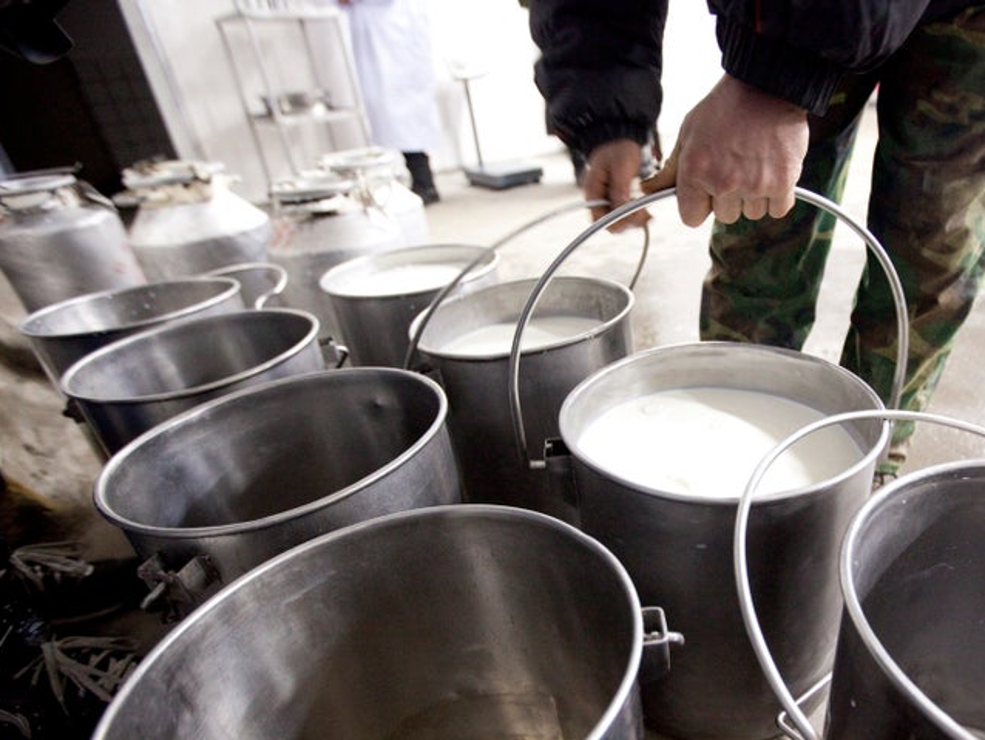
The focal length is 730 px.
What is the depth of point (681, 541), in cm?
56.3
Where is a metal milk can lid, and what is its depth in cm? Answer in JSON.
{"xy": [172, 181], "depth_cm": 135.7}
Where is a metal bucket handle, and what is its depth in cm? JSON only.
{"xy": [652, 200], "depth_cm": 60.5}
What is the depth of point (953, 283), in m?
0.813
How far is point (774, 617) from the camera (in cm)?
60.0
